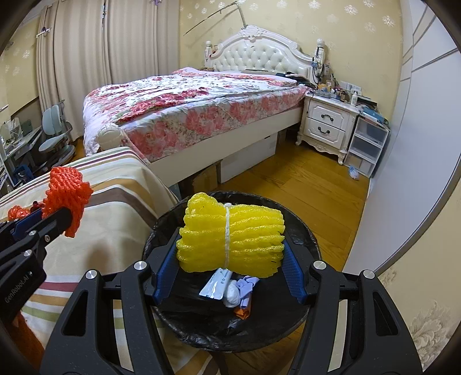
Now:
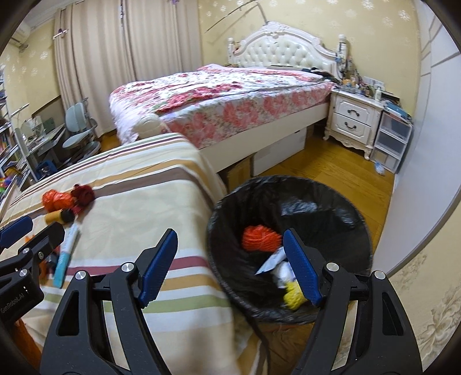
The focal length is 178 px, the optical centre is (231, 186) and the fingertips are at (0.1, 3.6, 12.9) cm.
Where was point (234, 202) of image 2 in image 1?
[174, 221]
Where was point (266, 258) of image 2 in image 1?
[210, 277]
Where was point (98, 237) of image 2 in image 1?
[48, 255]
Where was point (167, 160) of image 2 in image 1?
[110, 179]
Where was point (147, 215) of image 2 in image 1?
[84, 236]
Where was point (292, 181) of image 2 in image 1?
[239, 197]
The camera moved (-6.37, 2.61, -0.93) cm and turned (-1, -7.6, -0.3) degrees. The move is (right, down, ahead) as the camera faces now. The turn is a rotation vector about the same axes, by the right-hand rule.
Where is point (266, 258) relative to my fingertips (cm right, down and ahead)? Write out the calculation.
Match in image 1: (210, 277)
Lens distortion: too large to triangulate
Depth by eye ≈ 32.0 cm
Right of the camera ≈ 7.0 cm
Down from the camera ≈ 14.0 cm
Offset = (right, down, depth) - fingertips = (7.0, 14.0, 32.0) - (0.1, 3.6, 12.9) = (6.9, 10.4, 19.1) cm
Between the fingers? no
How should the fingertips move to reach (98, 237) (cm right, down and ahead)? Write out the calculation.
Match in image 1: (48, 255)
Lens distortion: too large to triangulate
Depth by eye ≈ 17.1 cm
Right of the camera ≈ -16.7 cm
Down from the camera ≈ 6.5 cm
Offset = (right, down, depth) - fingertips = (-16.7, 6.5, 17.1) - (0.1, 3.6, 12.9) = (-16.8, 2.9, 4.2) cm
Between the fingers? no
